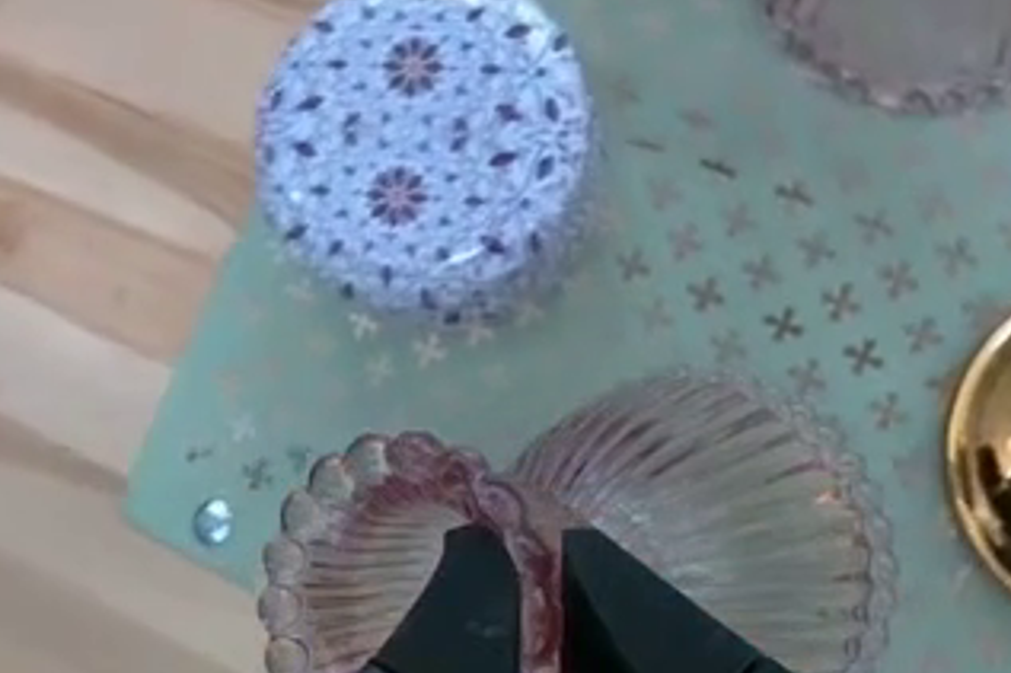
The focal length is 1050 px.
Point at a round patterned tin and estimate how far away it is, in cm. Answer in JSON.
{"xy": [428, 145], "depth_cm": 17.8}
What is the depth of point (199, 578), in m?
0.375
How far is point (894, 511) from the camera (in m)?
0.191
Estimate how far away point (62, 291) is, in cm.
40.0
